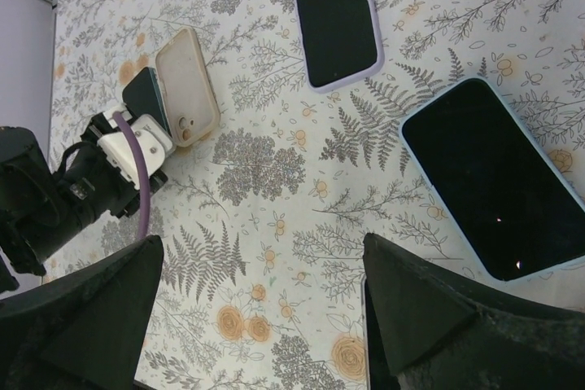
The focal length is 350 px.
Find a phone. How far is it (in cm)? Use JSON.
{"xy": [530, 229], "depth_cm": 24.6}
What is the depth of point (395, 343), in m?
0.114
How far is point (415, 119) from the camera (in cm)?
29.2
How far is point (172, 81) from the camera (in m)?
0.483
